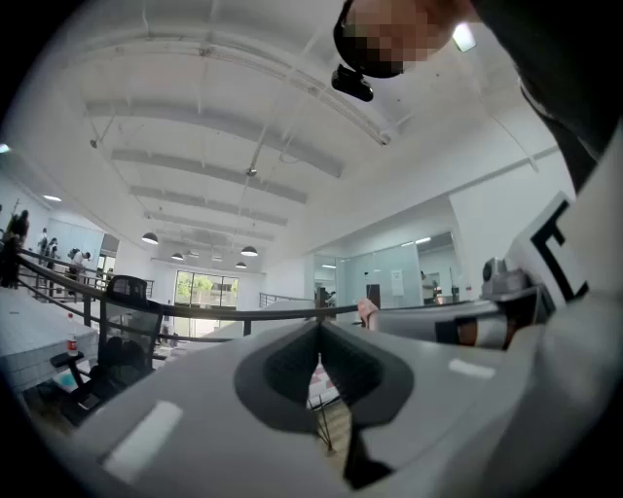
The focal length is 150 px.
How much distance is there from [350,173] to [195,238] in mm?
6034

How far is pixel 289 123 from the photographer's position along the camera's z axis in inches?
73.14

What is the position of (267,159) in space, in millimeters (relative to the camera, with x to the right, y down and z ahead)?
(-973, -1803, 2593)

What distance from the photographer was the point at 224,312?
3.056ft

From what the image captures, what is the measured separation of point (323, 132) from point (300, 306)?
3168 millimetres

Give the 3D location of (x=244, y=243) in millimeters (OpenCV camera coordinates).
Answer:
(-3076, -228, 5991)

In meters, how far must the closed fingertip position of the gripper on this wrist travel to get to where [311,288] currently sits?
4.123

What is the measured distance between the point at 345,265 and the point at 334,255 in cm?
57.0

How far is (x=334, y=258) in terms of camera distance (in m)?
4.979

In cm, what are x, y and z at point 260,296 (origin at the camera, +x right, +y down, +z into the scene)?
(-233.1, 199.2, 579.8)

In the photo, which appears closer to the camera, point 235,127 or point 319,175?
point 235,127

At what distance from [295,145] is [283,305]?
9.652 ft

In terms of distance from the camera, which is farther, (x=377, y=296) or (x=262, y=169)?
(x=262, y=169)

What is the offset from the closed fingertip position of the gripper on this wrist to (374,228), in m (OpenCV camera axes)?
(1.016, -0.420, 2.355)

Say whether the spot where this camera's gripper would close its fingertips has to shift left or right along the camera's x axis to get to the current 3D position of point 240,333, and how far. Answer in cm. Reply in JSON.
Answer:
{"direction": "left", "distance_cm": 115.0}

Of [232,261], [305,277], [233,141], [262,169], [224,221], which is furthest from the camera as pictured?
[232,261]

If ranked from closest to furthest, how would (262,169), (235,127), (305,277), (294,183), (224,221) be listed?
(235,127), (262,169), (294,183), (305,277), (224,221)

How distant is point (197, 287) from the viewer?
480.5cm

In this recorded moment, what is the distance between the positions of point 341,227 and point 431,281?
2980 millimetres

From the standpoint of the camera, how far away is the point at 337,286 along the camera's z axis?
184.16 inches

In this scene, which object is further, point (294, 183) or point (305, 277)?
point (305, 277)

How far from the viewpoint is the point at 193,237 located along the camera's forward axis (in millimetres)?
4865

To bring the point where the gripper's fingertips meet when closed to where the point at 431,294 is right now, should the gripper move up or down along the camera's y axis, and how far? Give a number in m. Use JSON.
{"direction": "down", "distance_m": 1.133}

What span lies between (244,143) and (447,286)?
5.884m

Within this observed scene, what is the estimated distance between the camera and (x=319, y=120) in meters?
1.810

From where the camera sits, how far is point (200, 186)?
309.2 cm

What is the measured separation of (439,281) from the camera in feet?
11.225
